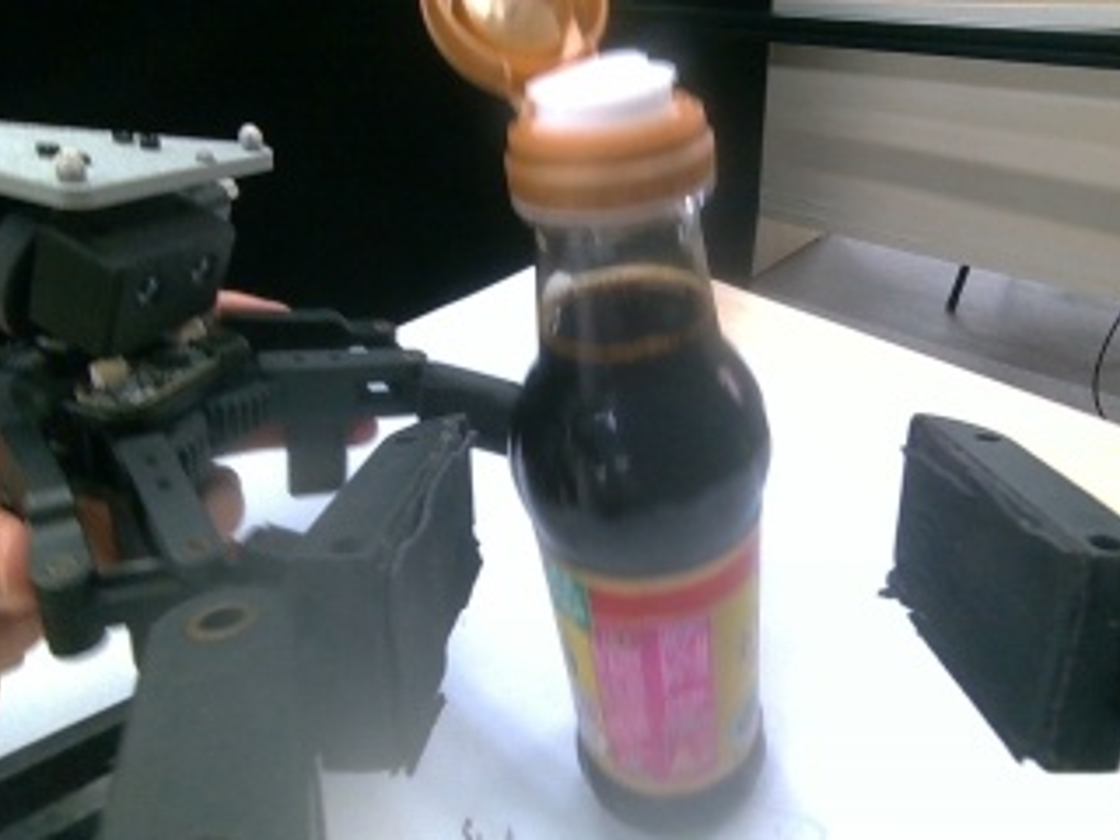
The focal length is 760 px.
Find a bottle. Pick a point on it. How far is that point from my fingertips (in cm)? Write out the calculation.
Where the fingertips would meet: at (678, 463), depth ≈ 11.2 cm
Bottle: at (638, 421), depth ≈ 16.4 cm
Ahead = object depth − fingertip depth = 16.4 − 11.2 = 5.2 cm
Right of the fingertips ≈ -0.4 cm
Down from the fingertips ≈ -0.6 cm
Straight-line distance = √(ahead² + right² + down²) = √(5.2² + (-0.4)² + (-0.6)²) = 5.2 cm
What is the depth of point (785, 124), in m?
1.583
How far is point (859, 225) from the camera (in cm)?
159.4
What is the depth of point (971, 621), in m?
0.084
